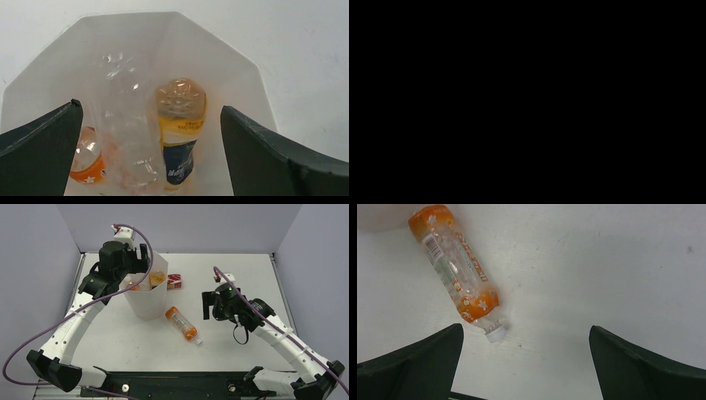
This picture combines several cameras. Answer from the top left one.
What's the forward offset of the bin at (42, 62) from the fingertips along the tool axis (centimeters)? 7.0
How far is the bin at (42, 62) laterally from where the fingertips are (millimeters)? left: 92
